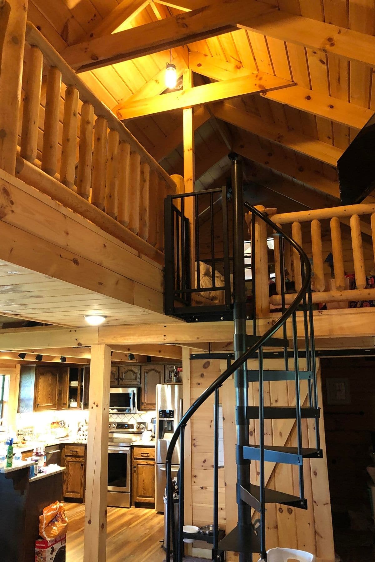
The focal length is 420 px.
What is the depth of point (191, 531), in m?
4.898
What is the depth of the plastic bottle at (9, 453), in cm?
447.7
